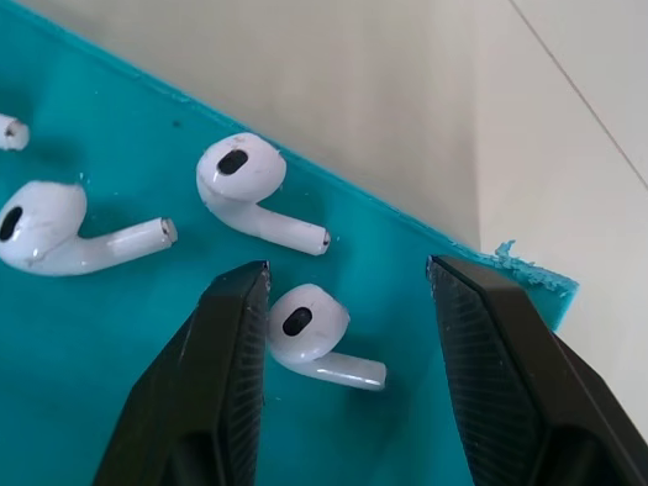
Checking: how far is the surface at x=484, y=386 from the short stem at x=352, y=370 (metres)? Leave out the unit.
0.044
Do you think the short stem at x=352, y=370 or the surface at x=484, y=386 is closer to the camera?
surface at x=484, y=386
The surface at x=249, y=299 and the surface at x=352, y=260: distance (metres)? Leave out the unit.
0.048
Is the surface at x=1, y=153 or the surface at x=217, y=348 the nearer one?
surface at x=217, y=348
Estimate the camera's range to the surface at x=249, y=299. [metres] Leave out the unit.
0.079
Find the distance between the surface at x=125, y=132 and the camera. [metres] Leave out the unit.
0.107
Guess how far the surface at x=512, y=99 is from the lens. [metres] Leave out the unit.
0.133
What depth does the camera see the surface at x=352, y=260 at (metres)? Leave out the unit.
0.122
